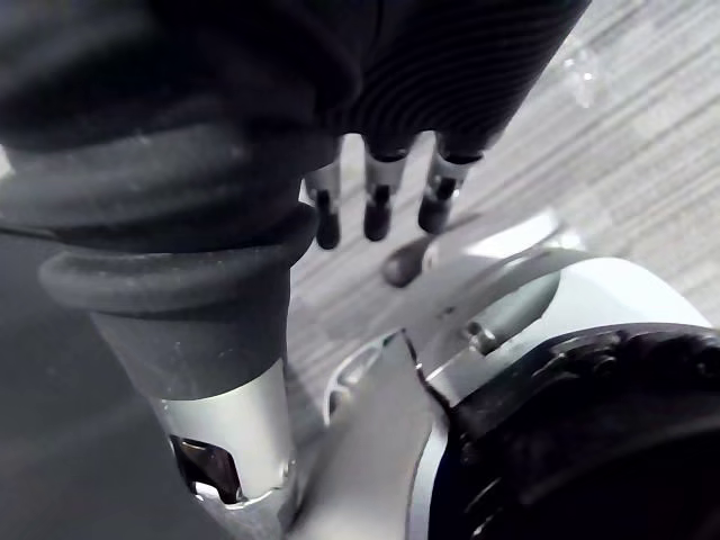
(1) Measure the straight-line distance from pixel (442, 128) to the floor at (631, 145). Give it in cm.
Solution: About 53.9 centimetres, straight-line.
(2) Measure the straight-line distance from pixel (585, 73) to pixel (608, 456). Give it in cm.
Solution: About 58.7 centimetres, straight-line.
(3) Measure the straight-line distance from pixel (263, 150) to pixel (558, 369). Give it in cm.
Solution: About 9.9 centimetres, straight-line.
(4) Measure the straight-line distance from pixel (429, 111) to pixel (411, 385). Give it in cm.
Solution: About 7.5 centimetres, straight-line.
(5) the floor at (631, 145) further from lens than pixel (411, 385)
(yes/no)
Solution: Yes
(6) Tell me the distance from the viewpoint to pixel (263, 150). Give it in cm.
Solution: Roughly 4.8 centimetres.
